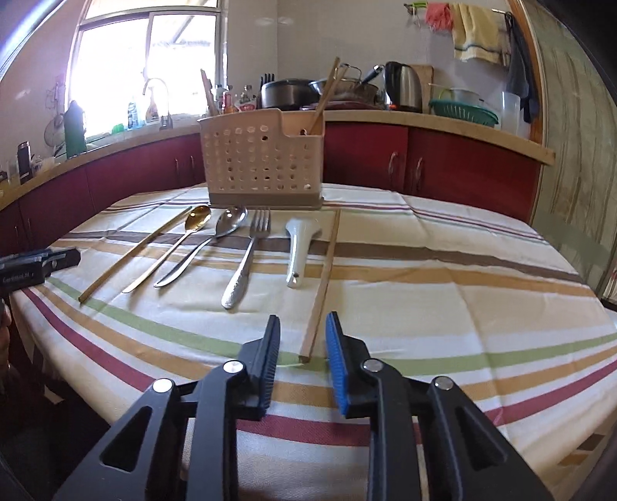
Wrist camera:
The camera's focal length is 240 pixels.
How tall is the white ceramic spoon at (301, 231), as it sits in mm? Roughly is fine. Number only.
19
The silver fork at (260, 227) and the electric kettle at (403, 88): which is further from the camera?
electric kettle
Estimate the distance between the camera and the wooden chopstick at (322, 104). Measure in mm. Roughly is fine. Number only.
292
